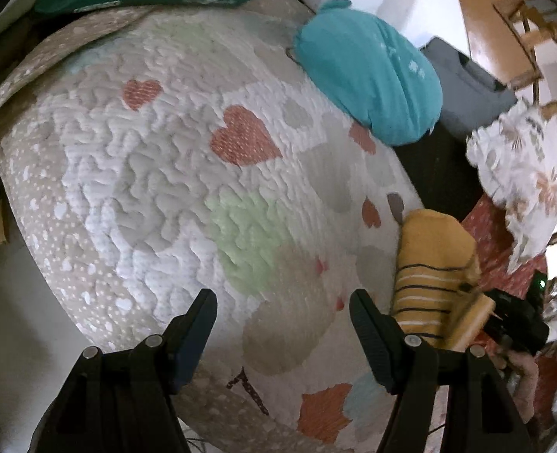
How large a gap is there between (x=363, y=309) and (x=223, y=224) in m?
0.15

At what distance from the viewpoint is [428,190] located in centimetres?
61.5

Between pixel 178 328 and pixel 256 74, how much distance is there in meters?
0.35

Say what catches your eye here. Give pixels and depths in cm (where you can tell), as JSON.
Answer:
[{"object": "quilt", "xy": [169, 171], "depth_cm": 18.9}, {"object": "floral cloth", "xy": [522, 171]}]

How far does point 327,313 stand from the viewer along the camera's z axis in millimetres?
256

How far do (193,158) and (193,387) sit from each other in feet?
0.69

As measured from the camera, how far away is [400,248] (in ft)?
1.40

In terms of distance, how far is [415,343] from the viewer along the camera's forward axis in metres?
0.07

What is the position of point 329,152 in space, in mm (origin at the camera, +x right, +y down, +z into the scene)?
(83, -121, 372)

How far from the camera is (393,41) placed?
347 millimetres

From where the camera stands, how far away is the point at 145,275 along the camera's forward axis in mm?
163

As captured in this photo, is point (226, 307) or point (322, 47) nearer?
point (226, 307)

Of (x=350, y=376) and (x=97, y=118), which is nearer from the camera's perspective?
(x=97, y=118)

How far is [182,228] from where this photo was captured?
0.19m

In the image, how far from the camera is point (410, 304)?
0.33 m

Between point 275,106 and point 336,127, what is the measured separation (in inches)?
5.86

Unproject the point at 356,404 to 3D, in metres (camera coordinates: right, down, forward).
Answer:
(0.102, 0.236, 0.240)
